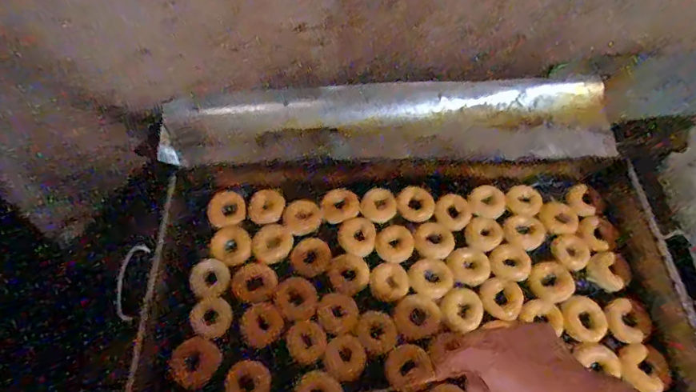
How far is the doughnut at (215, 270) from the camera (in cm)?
79.7
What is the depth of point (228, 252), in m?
0.826
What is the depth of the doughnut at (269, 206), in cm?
88.0
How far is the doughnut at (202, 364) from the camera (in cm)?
71.0
